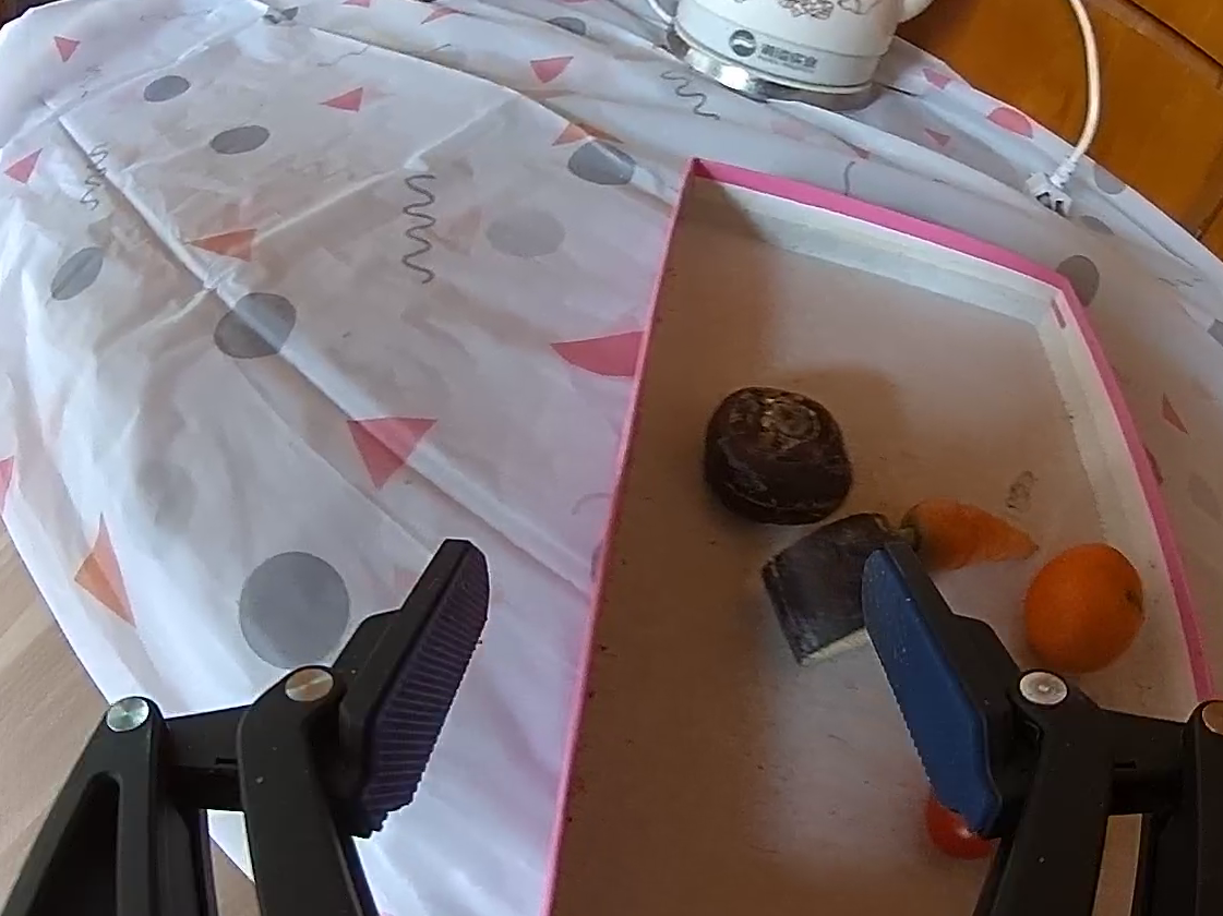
est. distance the red tomato at [942, 830] to the dark round fruit at [772, 446]: 11 centimeters
the dark round fruit at [772, 446] width (real): 4 centimeters
shallower of the dark round fruit at [772, 446] and the red tomato: The red tomato
